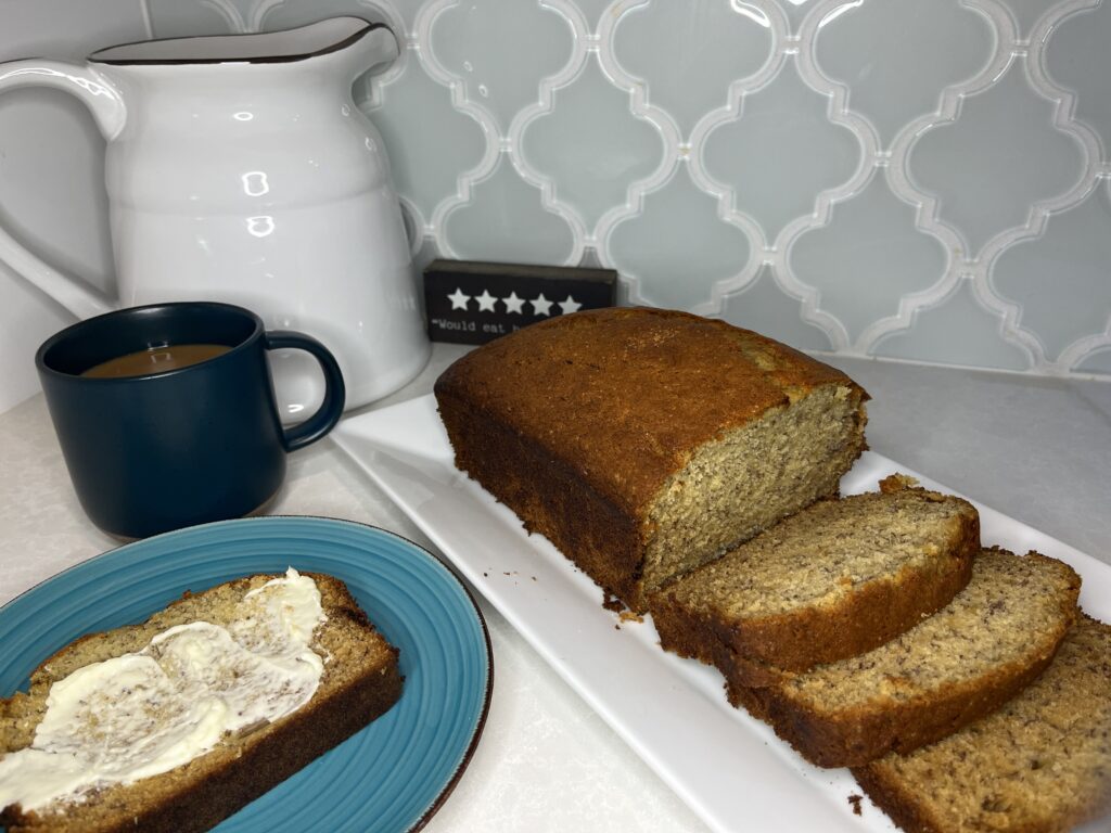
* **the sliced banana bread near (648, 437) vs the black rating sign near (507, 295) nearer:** the sliced banana bread
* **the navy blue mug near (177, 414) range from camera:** 0.426 meters
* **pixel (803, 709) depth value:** 0.361 meters
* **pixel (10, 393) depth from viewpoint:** 0.557 meters
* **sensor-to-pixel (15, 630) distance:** 0.397 meters
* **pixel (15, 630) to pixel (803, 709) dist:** 0.273 meters
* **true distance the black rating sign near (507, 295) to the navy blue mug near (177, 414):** 0.209 meters
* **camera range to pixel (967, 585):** 0.416 meters
